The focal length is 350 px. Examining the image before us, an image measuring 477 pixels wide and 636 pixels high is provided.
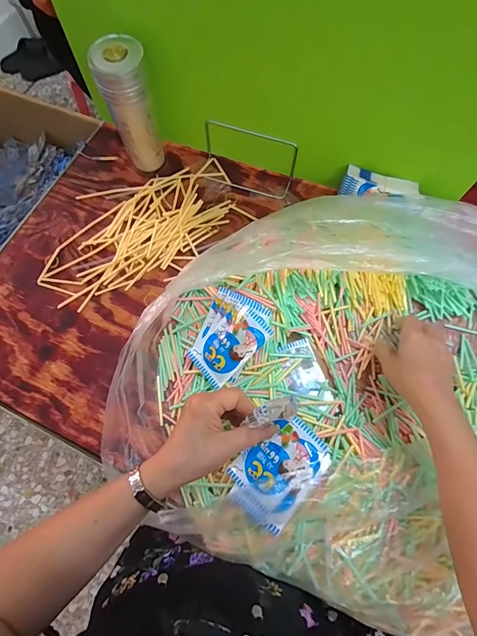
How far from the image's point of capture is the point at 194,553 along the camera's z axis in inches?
16.69

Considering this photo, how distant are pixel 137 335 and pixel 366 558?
34.7cm

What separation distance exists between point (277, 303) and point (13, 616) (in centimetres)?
41.4

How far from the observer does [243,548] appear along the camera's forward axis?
40.3 cm

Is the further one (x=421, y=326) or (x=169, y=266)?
(x=169, y=266)

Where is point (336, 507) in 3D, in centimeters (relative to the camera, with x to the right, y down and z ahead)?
(10.9, 21.2, 39.4)

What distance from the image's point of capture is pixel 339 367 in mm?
494

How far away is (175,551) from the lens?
1.447ft

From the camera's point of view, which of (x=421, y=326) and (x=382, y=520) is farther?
(x=421, y=326)

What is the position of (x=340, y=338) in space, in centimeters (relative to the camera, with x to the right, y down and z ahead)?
(14.6, 2.9, 50.6)

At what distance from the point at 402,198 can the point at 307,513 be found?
17.30 inches

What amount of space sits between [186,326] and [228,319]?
0.242 ft

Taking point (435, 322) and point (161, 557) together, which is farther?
point (435, 322)

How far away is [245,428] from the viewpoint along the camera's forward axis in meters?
0.352

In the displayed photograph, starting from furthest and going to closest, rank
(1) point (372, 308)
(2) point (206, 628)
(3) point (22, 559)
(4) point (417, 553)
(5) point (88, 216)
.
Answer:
(5) point (88, 216) → (1) point (372, 308) → (4) point (417, 553) → (3) point (22, 559) → (2) point (206, 628)

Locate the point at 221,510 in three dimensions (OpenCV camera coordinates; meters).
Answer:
(-0.020, 0.229, 0.420)

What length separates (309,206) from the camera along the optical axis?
497 millimetres

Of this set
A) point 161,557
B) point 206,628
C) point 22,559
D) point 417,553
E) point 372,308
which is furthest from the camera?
point 372,308

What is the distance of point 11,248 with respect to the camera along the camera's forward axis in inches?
22.11

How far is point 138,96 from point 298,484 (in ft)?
1.712

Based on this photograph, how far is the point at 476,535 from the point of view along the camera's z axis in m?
0.288

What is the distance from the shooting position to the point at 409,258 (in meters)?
0.458

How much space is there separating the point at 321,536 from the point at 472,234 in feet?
1.481
